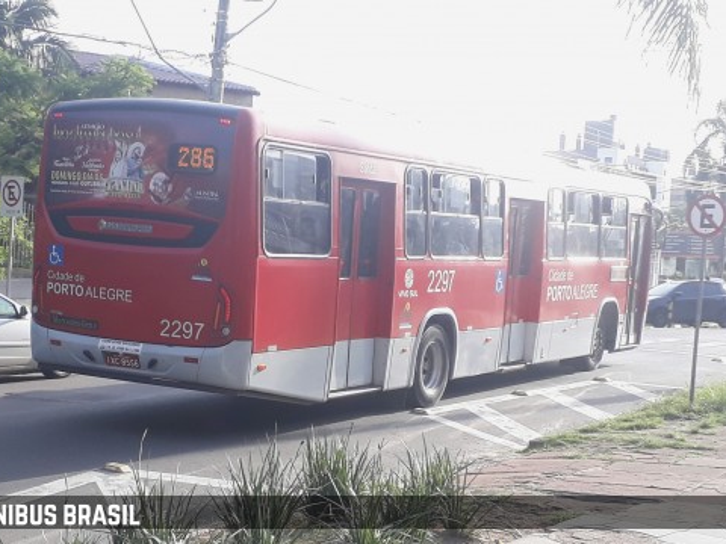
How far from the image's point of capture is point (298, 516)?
6.94 meters

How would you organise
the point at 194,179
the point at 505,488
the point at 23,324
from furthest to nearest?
the point at 23,324
the point at 194,179
the point at 505,488

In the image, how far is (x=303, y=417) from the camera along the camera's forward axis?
13.6m

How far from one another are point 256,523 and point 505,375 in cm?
1318

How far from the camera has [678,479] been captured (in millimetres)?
9501

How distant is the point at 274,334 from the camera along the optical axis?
11388mm

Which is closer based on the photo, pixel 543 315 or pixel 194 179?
pixel 194 179

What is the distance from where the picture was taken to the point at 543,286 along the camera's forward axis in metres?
17.5

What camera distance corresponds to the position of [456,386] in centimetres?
1744

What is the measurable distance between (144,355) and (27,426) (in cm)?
163

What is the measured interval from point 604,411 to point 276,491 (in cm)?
949

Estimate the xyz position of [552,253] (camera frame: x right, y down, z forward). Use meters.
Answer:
(2.98, -0.30, 17.92)

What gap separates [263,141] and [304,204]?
97 centimetres

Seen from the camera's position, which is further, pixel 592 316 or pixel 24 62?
pixel 24 62

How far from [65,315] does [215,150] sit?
7.88 ft

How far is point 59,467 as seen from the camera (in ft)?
32.3

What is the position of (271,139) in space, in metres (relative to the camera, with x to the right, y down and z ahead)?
(-0.90, -1.31, 11.34)

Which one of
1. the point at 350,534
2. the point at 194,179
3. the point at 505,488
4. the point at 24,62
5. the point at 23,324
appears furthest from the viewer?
the point at 24,62

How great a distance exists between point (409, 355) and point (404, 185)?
2.07m

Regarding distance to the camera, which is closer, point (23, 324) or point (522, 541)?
point (522, 541)

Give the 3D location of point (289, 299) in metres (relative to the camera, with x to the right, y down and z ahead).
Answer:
(-0.74, 0.28, 11.60)

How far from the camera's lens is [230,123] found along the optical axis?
36.3 ft

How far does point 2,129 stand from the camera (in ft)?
77.3
